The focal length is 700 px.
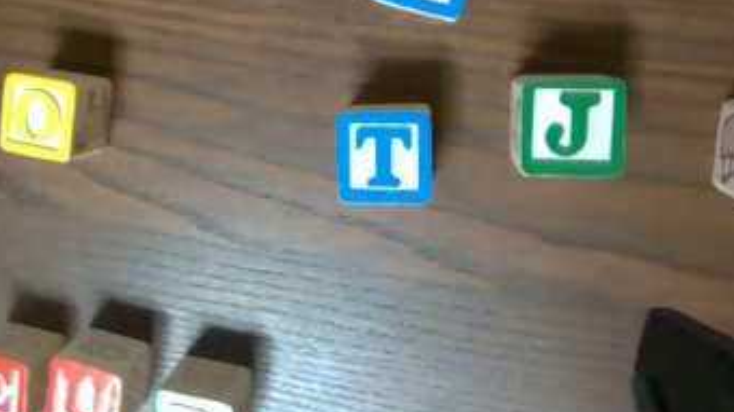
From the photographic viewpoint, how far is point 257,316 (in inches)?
11.08

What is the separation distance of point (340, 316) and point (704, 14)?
164 millimetres

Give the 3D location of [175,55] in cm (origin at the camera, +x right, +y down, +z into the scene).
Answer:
(-7.4, -5.9, 26.1)

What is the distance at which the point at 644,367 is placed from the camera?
104 millimetres

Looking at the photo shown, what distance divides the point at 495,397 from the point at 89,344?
0.524ft

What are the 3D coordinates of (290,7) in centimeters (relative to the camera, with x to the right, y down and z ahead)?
(-2.9, -7.3, 25.3)

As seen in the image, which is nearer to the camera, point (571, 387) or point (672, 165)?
point (672, 165)

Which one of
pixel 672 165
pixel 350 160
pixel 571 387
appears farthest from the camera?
pixel 571 387

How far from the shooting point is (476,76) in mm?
252

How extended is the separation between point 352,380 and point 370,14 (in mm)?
141

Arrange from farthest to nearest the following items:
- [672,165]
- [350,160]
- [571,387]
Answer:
[571,387] > [672,165] > [350,160]

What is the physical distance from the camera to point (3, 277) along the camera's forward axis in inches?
11.43

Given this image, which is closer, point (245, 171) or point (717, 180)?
point (717, 180)

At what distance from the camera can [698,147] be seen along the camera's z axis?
25.1 cm

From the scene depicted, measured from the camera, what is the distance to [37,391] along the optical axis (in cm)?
27.4

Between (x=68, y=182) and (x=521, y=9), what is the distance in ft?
0.619

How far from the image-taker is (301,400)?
0.943 ft

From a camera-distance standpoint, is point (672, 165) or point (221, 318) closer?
point (672, 165)

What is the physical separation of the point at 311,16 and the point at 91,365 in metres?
0.157

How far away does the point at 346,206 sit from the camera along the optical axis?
0.268 meters

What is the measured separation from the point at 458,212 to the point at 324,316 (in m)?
0.065

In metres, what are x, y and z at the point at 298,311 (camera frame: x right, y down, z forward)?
(-0.028, 0.041, 0.279)

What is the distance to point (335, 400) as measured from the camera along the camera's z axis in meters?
0.286
